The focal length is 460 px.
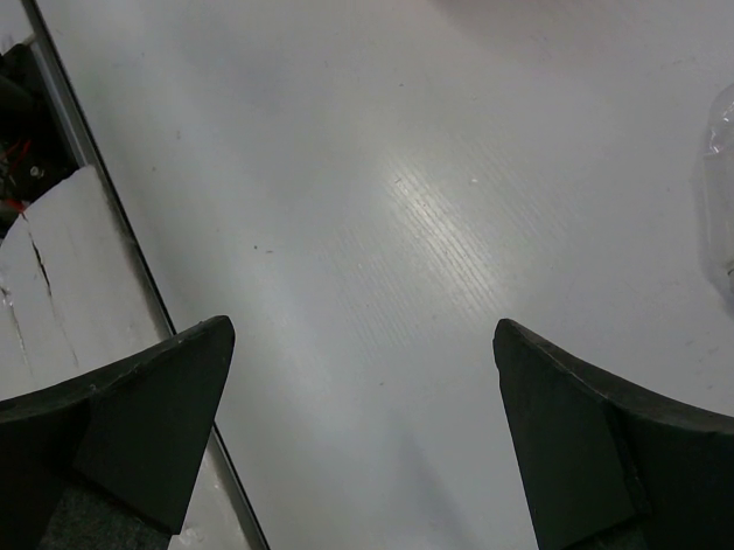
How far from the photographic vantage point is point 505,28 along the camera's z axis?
36.5 cm

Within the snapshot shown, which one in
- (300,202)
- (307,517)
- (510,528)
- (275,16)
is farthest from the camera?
(275,16)

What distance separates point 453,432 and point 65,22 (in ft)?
2.007

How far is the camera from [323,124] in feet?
1.309

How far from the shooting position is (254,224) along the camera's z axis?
15.74 inches

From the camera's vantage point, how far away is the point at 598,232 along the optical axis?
314 millimetres

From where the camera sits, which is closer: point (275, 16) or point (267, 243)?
point (267, 243)

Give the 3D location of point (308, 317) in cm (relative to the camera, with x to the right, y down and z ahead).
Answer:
(-4.6, 3.3, 36.8)

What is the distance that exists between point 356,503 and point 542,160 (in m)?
0.285

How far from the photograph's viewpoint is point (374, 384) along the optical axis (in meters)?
0.341

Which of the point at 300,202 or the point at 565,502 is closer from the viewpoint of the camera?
the point at 565,502

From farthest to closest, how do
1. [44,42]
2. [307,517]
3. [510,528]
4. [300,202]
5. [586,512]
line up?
[44,42], [300,202], [307,517], [510,528], [586,512]

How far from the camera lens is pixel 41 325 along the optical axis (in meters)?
0.443

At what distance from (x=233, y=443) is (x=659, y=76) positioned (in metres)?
0.425

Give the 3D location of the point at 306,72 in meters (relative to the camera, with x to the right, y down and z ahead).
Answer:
(-0.055, -0.184, 0.415)

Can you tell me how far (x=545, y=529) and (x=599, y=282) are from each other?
0.243 m

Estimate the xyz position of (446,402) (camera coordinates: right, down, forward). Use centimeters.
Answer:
(5.6, 9.0, 32.3)

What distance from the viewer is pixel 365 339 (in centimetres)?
35.0

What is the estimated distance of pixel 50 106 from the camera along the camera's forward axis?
49.9 centimetres

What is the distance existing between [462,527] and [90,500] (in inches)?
11.08

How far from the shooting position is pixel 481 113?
0.357m

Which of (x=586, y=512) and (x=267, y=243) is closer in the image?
(x=586, y=512)

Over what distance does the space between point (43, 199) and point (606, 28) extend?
54.6 cm
